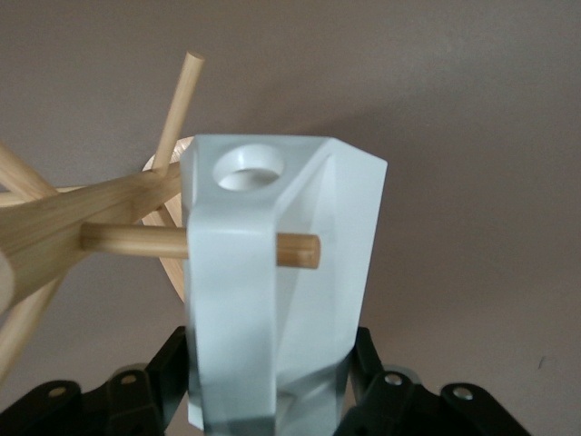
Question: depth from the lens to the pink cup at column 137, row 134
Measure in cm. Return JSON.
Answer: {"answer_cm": null}

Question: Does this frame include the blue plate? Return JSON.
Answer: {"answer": false}

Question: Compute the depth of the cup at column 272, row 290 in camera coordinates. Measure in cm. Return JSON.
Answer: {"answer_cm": 8.1}

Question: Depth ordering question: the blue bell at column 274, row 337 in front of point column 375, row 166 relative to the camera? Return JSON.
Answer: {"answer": null}

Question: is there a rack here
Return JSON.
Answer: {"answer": true}

